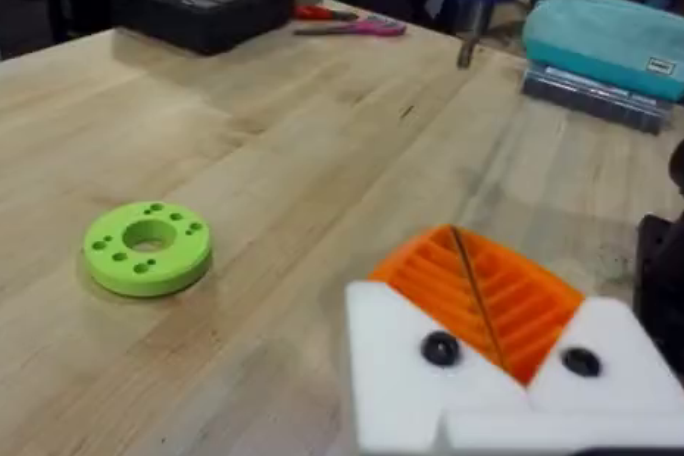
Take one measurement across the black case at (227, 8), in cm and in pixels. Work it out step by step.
Real size ≈ 26.5 cm
Edges: (114, 8), (293, 8)
Size in the image = 293 - 114 = 179 px
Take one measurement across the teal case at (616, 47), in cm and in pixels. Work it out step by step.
Real size ≈ 11.8 cm
Edges: (606, 81), (630, 2)
Size in the image = sqrt((630 - 606)^2 + (81 - 2)^2) = 83 px
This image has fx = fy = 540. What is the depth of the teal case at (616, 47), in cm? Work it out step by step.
Distance = focal length * real size / size in the image = 540 * 11.8 / 83 = 76.8 cm
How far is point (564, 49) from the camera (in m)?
0.73
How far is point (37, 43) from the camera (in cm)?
263.8
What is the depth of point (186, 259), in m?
0.37
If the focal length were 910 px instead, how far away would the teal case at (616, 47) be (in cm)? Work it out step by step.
Distance = focal length * real size / size in the image = 910 * 11.8 / 83 = 129.4 cm
